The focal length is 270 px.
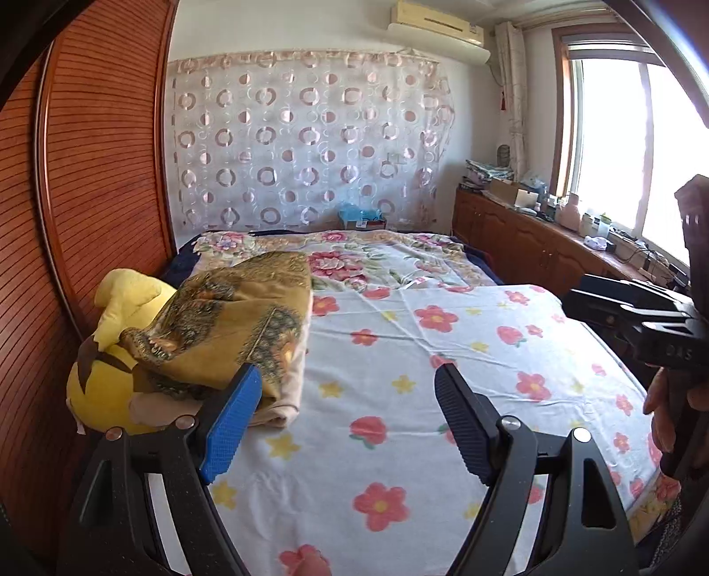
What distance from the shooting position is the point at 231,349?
9.45 inches

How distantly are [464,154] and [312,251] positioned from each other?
1707 mm

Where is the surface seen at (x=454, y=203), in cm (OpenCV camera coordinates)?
(94.6, -83.5, 218.0)

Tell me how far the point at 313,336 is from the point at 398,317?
0.419 feet

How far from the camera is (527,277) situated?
1427 millimetres

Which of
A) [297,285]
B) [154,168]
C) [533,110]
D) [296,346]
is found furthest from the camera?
[533,110]

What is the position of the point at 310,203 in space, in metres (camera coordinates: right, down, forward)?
(-0.277, -0.726, 1.999)

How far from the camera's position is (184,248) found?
3.656 feet

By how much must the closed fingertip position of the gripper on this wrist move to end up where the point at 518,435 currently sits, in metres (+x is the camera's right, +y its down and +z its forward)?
(0.051, 0.006, -0.068)

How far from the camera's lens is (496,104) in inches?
67.99

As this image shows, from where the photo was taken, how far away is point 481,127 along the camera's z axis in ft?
6.080

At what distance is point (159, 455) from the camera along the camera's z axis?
0.056 meters

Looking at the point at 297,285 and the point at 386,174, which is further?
the point at 386,174

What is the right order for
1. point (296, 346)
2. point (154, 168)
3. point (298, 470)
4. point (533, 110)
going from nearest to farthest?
1. point (298, 470)
2. point (296, 346)
3. point (154, 168)
4. point (533, 110)

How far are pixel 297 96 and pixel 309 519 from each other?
2.164 m

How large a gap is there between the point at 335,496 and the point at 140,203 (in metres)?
1.153

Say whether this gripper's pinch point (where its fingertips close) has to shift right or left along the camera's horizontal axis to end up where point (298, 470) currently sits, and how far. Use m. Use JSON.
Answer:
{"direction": "left", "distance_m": 0.041}

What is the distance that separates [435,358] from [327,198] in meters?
1.899

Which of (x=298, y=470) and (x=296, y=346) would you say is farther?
(x=296, y=346)

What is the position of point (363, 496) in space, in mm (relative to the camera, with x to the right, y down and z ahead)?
(13, 159, 179)

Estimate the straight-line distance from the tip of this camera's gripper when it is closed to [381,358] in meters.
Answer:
0.199

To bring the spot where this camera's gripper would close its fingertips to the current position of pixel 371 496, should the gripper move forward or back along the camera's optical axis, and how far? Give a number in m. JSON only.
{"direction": "forward", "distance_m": 0.047}

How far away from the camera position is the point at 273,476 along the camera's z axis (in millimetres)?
189

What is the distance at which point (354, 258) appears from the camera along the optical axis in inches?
46.91

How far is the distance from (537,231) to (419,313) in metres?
1.440

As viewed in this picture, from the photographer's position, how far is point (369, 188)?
2016mm
